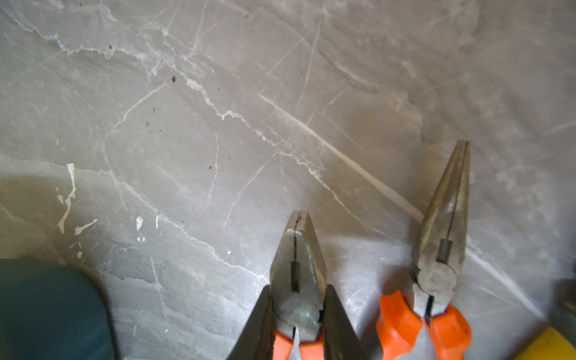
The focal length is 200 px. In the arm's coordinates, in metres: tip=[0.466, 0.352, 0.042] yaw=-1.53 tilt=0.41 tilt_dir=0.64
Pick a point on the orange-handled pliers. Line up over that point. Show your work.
Orange-handled pliers: at (439, 250)
Spot straight below the gripper: (295, 296)
Error right in the image ≈ 0.065 m
Error up in the image ≈ 0.020 m
Image right, in the arm's axes = (cos(yaw), sin(yaw)) = (cos(-1.53), sin(-1.53)) = (0.041, -0.999)
Image up, in the arm's axes = (-sin(yaw), cos(yaw)) = (0.999, 0.041)
Move = error right × image right + error up × image up = 0.065 × (0.041, -0.999) + 0.020 × (0.999, 0.041) = (0.023, -0.064) m
New position = tip + move = (0.466, 0.352) + (0.023, -0.064) = (0.489, 0.288) m
Distance to move = √(0.023² + (-0.064)²) = 0.068 m
Lined up already (within 0.02 m)? 0.068 ≥ 0.02, so no
